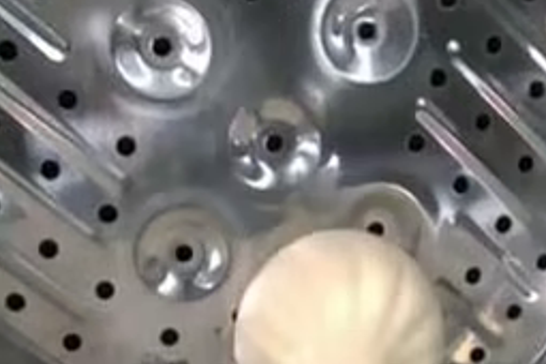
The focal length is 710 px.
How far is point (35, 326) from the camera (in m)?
0.252
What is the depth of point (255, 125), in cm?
25.1
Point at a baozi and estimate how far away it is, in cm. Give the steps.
Pixel: (339, 335)
Endpoints: (234, 335), (446, 335)
Size in the image = 446 - 234 = 212 px
Actual size ≈ 7.3 cm
Depth = focal length · actual size / size in the image = 710 · 7.3 / 212 = 24.4 cm
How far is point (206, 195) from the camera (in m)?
0.254
